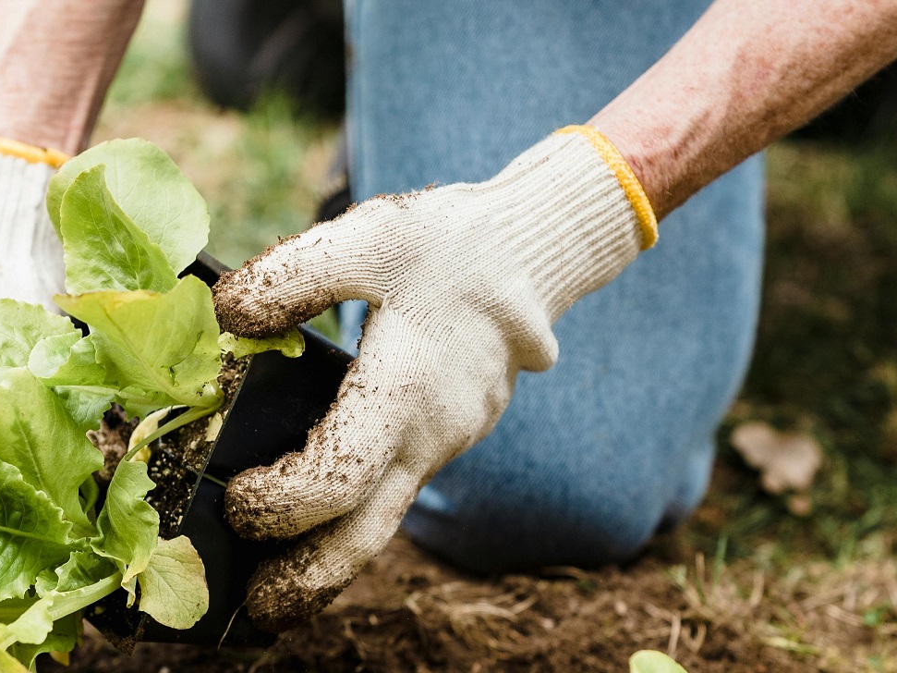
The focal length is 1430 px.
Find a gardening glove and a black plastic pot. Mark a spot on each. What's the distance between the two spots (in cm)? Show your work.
Gardening glove: pixel (419, 344), depth ≈ 47.5 cm
Black plastic pot: pixel (238, 450), depth ≈ 47.7 cm
Gap in the image plane ≈ 7.0 cm
Depth gap = 47.7 − 47.5 = 0.2 cm
Straight-line distance = √(gap in the image plane² + depth gap²) = √(7.0² + 0.2²) = 7.0 cm
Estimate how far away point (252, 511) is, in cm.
46.7
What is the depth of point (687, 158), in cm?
50.6
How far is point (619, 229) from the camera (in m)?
0.507
